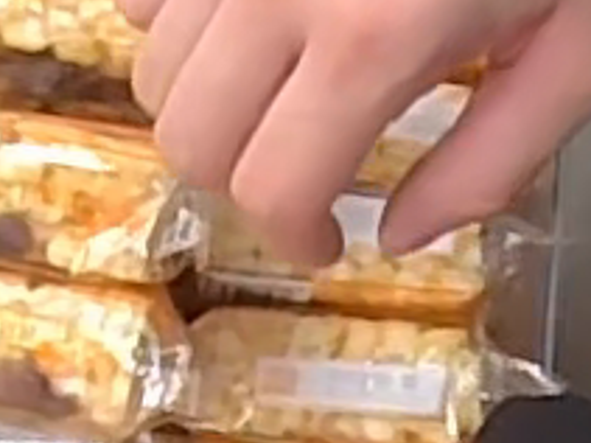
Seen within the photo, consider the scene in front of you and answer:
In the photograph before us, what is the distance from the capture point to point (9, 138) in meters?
0.360

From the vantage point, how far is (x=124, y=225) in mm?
355

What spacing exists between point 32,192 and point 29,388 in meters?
0.046

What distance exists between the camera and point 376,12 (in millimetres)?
271

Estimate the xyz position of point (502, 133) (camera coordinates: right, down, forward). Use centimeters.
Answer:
(4.0, -1.7, 30.2)

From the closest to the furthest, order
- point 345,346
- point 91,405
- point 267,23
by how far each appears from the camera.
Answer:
point 267,23
point 91,405
point 345,346

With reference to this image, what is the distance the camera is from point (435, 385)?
0.406 m

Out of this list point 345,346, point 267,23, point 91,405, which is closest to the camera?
point 267,23

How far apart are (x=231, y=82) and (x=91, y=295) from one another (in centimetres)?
8.7

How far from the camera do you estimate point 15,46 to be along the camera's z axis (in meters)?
0.375

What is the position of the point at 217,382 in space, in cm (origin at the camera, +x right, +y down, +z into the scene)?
(-2.1, 4.2, 40.8)

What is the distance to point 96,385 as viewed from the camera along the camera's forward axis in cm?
35.7

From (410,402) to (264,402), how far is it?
3.8 centimetres

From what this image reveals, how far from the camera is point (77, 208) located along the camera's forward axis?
0.356 metres

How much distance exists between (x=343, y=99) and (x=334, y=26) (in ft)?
0.043

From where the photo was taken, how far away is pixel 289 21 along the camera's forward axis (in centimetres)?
27.8

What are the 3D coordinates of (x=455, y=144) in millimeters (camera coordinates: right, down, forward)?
(31, -15, 307)

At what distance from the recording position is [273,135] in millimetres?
286

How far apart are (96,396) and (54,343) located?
0.016 meters

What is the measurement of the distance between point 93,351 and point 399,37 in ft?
0.404

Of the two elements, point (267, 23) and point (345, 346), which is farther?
point (345, 346)
